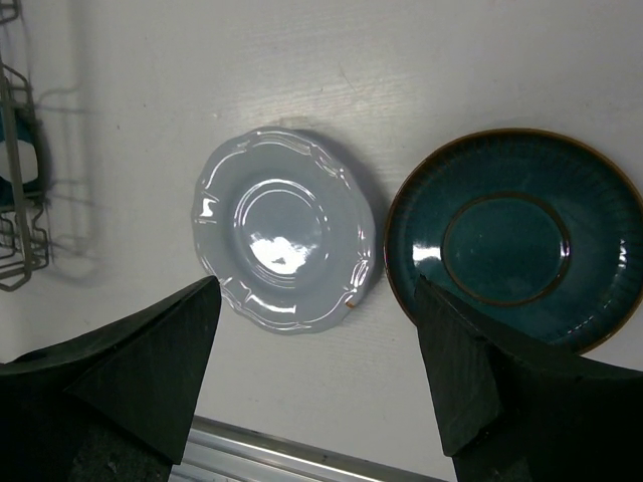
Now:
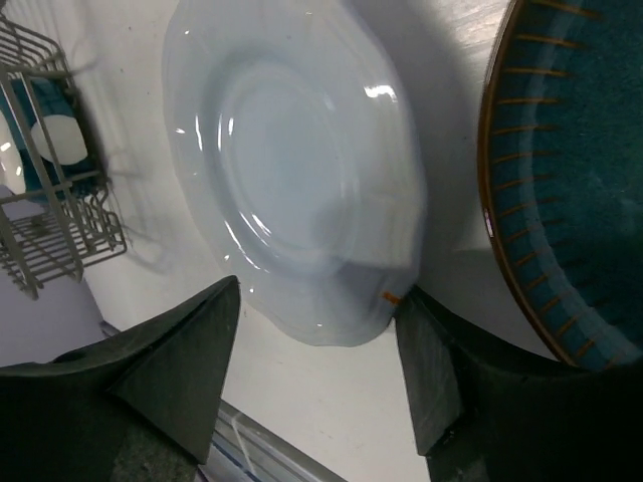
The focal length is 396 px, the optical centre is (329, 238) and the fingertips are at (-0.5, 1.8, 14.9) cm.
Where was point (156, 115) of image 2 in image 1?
[146, 168]
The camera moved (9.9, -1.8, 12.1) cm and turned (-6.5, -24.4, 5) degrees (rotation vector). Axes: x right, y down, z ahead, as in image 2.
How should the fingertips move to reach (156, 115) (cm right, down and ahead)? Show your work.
In image 1: (146, 168)
Lens distortion: small
Without the rotation = (146, 168) rotated by (6.5, 24.4, -5) degrees = (317, 137)
Parallax in x = 317 − 156 = 161 px
Pixels from centre = 317 − 329 = -12 px
Depth = (focal length × move right − pixels from centre × move ahead) ÷ parallax = (396 × 9.9 − (-12) × 12.1) ÷ 161 = (3920.4 − (-145.2)) ÷ 161 = 4065.6 ÷ 161 = 25.3 cm
Right of the camera = (x − centre x) × depth ÷ focal length = (156 − 329) × 25.3 ÷ 396 = -11.1 cm
Down from the camera = (y − centre y) × depth ÷ focal length = (115 − 238) × 25.3 ÷ 396 = -7.9 cm
Offset = (right, down, depth) − fingertips = (-11.1, -7.9, 25.3) − (-0.5, 1.8, 14.9) = (-10.6, -9.7, 10.4) cm
Between the fingers? no
